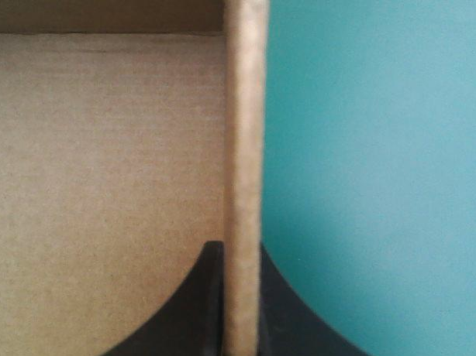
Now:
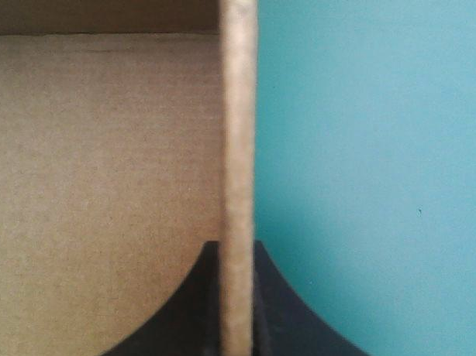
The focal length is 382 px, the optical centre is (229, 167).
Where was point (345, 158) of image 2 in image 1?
[406, 160]
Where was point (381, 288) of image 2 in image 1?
[433, 298]
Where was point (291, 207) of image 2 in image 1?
[343, 205]
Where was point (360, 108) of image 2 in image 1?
[427, 110]
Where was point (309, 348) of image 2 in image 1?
on the gripper
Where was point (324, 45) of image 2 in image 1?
[393, 40]
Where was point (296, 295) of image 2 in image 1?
on the gripper
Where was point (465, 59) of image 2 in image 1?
out of view
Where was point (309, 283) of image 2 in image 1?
[356, 285]
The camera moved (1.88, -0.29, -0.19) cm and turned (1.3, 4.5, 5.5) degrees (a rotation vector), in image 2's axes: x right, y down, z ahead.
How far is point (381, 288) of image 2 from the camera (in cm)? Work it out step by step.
Match in image 1: (433, 298)
Lens distortion: small
With the camera's turn undone = (433, 298) rotated by (-1.3, -4.5, -5.5) degrees = (409, 284)
Shift in x = 409 - 381 = 28 px
Pixels from centre = 409 - 229 = 180 px
Depth = (focal length * move right - pixels from centre * move ahead) / shift = (382 * 1.88 - 180 * (-0.19)) / 28 = (718.16 - (-34.2)) / 28 = 752.36 / 28 = 26.9 cm
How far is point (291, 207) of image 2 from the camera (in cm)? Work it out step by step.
Match in image 1: (343, 205)
Lens distortion: small
With the camera's turn undone = (343, 205) rotated by (-1.3, -4.5, -5.5) degrees = (315, 203)
Shift in x = 315 - 291 = 24 px
Pixels from centre = 315 - 229 = 86 px
Depth = (focal length * move right - pixels from centre * move ahead) / shift = (382 * 1.88 - 86 * (-0.19)) / 24 = (718.16 - (-16.34)) / 24 = 734.5 / 24 = 30.6 cm
